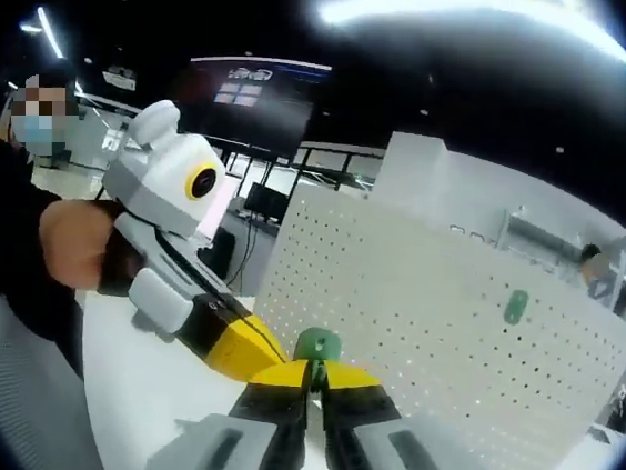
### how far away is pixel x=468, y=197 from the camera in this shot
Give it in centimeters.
229.3 cm

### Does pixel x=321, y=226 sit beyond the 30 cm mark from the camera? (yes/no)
yes

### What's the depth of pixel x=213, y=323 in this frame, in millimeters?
91 mm

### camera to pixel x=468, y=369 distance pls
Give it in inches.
8.7 in

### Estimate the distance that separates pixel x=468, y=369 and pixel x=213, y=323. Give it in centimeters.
31.3 cm

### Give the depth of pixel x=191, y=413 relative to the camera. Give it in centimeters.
22.8 cm

